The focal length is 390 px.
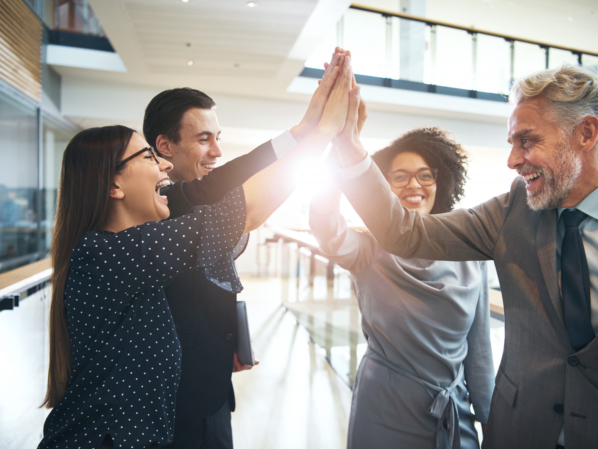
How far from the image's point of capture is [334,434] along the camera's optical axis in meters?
2.80

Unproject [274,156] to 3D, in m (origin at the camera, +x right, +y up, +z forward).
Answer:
(-0.07, 0.21, 1.18)

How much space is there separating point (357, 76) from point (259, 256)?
195 inches

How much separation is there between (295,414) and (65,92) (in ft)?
21.1

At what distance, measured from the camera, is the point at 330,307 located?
4.15 m

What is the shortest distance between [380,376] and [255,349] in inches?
132

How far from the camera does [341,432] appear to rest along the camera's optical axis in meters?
2.82

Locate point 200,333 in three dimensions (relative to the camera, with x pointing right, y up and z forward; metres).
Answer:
(-0.28, -0.31, 1.11)

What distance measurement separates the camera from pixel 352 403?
1.46m

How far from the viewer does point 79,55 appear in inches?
236

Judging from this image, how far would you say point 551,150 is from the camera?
1.08m

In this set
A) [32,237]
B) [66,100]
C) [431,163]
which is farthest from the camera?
[66,100]

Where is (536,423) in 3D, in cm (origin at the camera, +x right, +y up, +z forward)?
(62, -52, 100)

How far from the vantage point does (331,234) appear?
1315 millimetres

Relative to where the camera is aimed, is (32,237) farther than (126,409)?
Yes

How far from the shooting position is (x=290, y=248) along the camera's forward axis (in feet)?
21.6

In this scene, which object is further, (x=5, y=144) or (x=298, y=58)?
(x=298, y=58)

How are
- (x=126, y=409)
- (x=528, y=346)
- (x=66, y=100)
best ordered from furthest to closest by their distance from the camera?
(x=66, y=100) → (x=528, y=346) → (x=126, y=409)

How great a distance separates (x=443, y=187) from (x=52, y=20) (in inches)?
269

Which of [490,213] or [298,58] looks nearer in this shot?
[490,213]

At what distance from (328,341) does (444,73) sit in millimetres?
6238

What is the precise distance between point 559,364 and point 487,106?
8.22 metres

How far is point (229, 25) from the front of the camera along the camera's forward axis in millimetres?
4664
